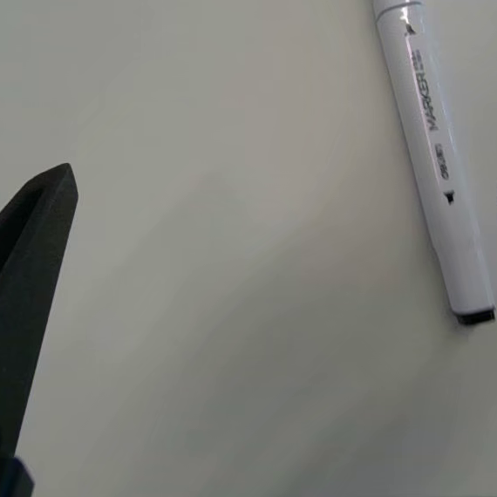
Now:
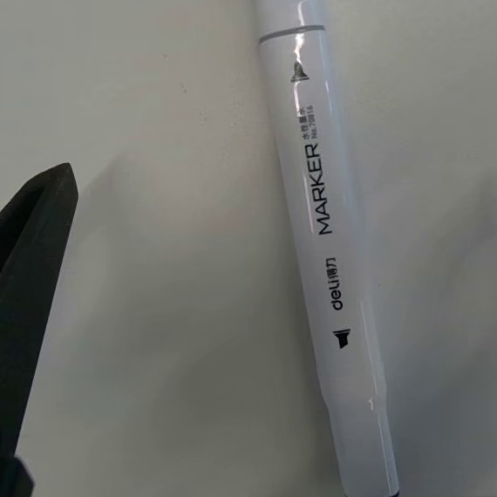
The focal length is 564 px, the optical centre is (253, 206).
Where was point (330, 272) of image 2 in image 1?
[438, 154]
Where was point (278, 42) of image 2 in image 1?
[390, 14]
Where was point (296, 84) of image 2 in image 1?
[407, 37]
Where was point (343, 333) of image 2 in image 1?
[449, 195]
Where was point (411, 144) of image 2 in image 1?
[478, 79]
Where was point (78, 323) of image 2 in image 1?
[256, 213]
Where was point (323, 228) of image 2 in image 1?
[432, 127]
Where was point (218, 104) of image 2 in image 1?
[348, 60]
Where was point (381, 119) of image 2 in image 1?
[458, 64]
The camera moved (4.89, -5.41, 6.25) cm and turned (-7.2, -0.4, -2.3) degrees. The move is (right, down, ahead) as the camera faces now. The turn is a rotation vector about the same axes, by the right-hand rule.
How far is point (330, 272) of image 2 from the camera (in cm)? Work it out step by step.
In image 1: (438, 154)
Lens distortion: small
Without the rotation = (438, 154) rotated by (7.2, 0.4, 2.3) degrees = (449, 89)
Shift in y = 89 - 272 = -183 px
Pixels from centre = 89 - 206 = -117 px
Depth = (focal length * move down - pixels from centre * move ahead) / shift = (564 * (-5.41) - (-117) * 6.25) / (-183) = (-3051.24 - (-731.25)) / (-183) = -2319.99 / (-183) = 12.7 cm
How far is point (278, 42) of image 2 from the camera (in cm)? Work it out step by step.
In image 1: (390, 14)
Lens distortion: small
Without the rotation = (390, 14) rotated by (7.2, 0.4, 2.3) degrees = (411, -63)
Shift in x = 411 - 278 = 133 px
Pixels from centre = 411 - 253 = 158 px
Depth = (focal length * move right - pixels from centre * move ahead) / shift = (564 * 4.89 - 158 * 6.25) / 133 = (2757.96 - 987.5) / 133 = 1770.46 / 133 = 13.3 cm
